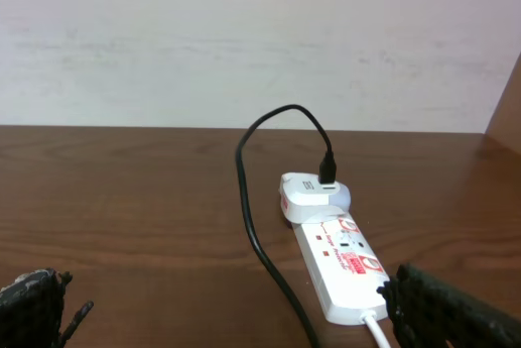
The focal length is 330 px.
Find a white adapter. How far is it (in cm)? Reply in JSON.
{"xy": [347, 271], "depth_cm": 28.3}
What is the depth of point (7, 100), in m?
0.578
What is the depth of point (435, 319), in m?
0.072
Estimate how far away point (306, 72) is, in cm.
57.1
